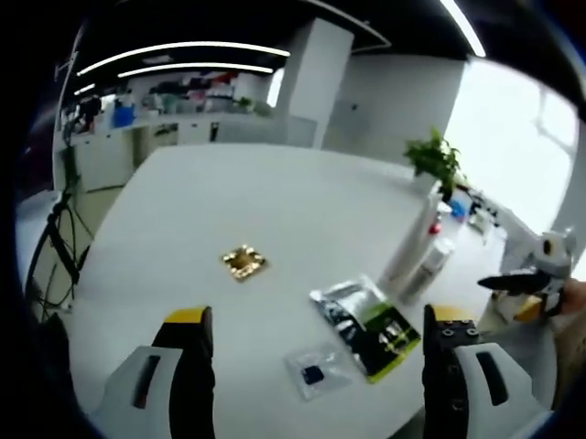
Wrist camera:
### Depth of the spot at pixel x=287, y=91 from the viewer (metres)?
Around 2.224 metres

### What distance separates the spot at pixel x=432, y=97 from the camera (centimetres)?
Around 175.1 centimetres

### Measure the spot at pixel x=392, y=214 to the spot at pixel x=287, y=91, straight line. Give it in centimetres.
Around 251.7 centimetres

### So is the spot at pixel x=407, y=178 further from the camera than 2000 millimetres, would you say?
Nope

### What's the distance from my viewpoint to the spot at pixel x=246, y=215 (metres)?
Around 0.406 metres

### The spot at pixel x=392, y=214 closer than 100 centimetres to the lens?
Yep

